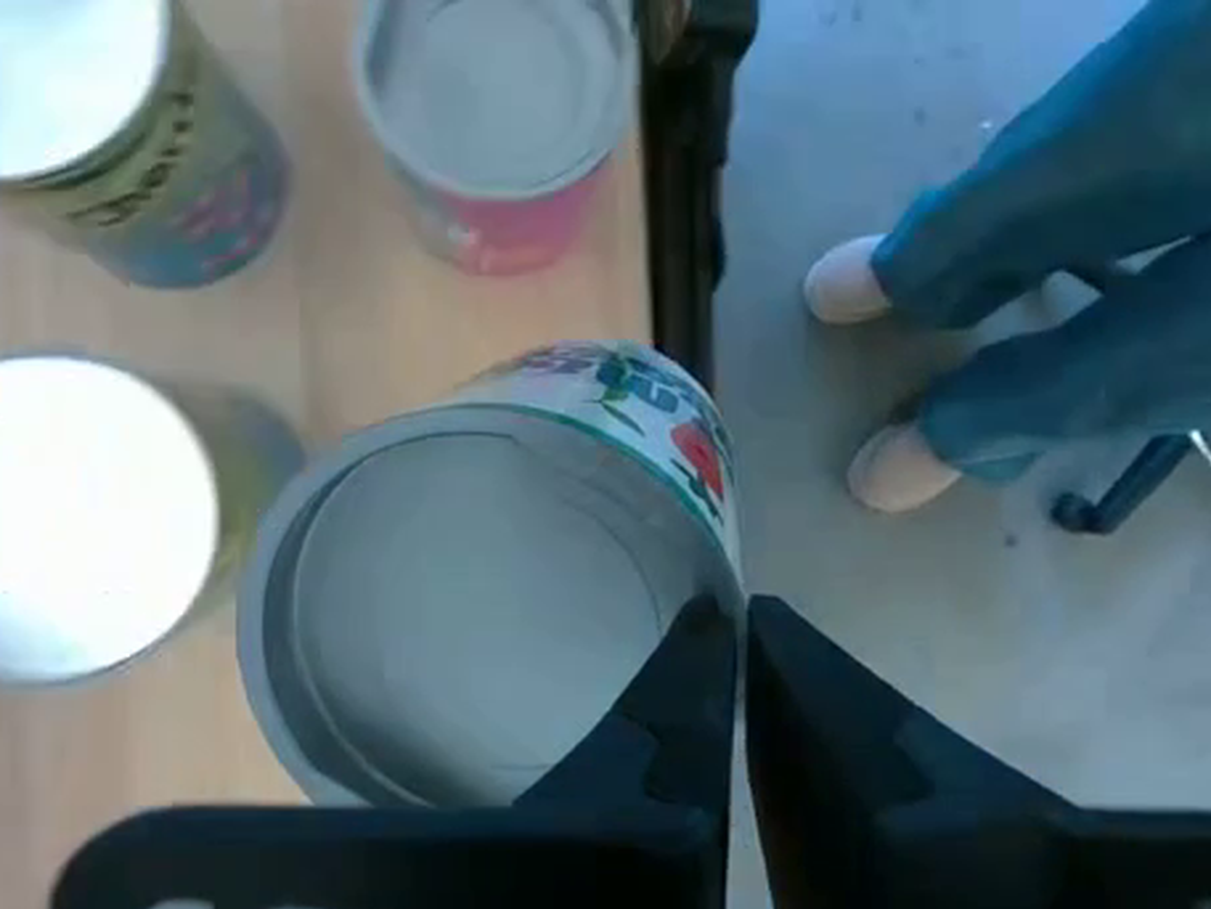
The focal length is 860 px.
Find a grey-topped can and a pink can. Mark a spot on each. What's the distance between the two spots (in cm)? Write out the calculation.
Grey-topped can: at (467, 621), depth ≈ 11.8 cm
Pink can: at (496, 120), depth ≈ 20.1 cm
Gap in the image plane ≈ 10.5 cm
Depth gap = 20.1 - 11.8 = 8.3 cm
Distance = √(gap in the image plane² + depth gap²) = √(10.5² + 8.3²) = 13.4 cm
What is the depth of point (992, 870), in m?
0.04
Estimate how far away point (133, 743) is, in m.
0.27
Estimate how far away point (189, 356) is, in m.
0.27
